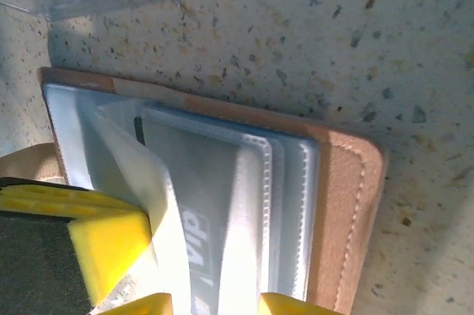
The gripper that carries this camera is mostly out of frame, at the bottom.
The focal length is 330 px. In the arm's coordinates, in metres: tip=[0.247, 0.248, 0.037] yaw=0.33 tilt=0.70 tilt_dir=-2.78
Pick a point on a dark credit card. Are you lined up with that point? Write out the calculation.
Dark credit card: at (196, 264)
Spot straight below the gripper: (258, 268)
Gap right in the picture ≈ -0.030 m
Gap up in the picture ≈ -0.015 m
Picture right, in the arm's axes = (cos(yaw), sin(yaw)) = (cos(0.33), sin(0.33)) = (0.946, 0.324)
Picture up, in the arm's axes = (-sin(yaw), cos(yaw)) = (-0.324, 0.946)
Move = gap right × picture right + gap up × picture up = -0.030 × (0.946, 0.324) + (-0.015) × (-0.324, 0.946) = (-0.024, -0.024) m
Goal = tip + move = (0.247, 0.248) + (-0.024, -0.024) = (0.223, 0.224) m
Length of the move = √((-0.024)² + (-0.024)²) = 0.034 m
Lined up (within 0.02 m)? 0.034 ≥ 0.02, so no
